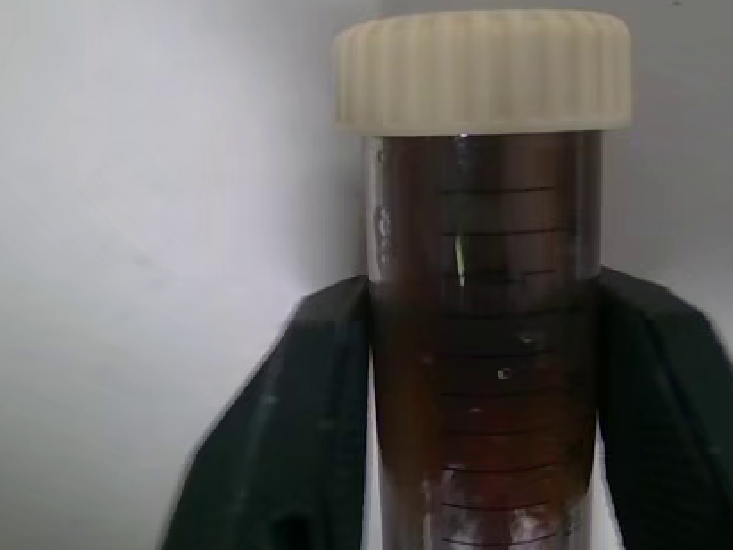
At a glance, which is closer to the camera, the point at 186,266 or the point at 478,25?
the point at 478,25

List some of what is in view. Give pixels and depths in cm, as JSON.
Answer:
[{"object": "dark brown test tube", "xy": [484, 202], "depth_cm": 7.4}]

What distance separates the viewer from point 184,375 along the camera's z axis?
4.23 inches

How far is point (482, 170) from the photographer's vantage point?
0.241 ft

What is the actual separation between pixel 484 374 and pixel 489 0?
0.158 feet

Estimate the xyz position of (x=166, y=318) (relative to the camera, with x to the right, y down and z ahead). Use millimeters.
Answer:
(-29, 6, 106)

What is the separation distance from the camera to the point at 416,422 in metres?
0.083

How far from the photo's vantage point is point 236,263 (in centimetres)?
10.3

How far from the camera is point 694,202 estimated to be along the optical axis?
9.3 cm

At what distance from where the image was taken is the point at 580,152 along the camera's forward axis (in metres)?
0.076

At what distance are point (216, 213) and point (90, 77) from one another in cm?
2.5

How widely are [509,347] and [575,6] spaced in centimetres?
4.6

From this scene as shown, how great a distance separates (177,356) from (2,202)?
33 millimetres

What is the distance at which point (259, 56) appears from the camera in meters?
0.095

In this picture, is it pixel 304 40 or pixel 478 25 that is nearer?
pixel 478 25

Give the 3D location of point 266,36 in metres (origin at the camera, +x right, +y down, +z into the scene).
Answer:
(-0.013, -0.032, 0.094)

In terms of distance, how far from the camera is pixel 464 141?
73mm
